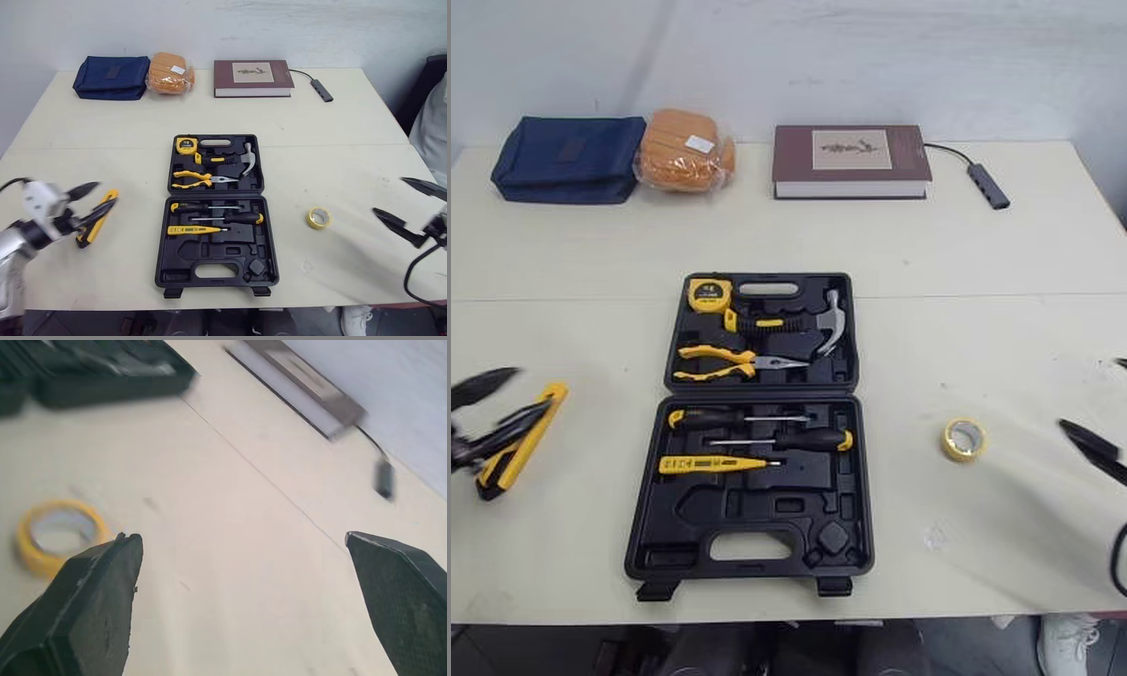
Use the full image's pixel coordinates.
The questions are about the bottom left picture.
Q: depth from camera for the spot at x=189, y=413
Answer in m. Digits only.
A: 0.353
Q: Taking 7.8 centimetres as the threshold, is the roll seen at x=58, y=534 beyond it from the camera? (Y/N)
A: Y
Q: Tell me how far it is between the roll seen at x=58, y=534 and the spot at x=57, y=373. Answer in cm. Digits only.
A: 15.8
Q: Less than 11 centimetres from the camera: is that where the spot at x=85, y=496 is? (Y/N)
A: N
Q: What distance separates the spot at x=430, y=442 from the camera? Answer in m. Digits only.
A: 0.562
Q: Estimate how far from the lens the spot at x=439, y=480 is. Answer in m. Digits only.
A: 0.572
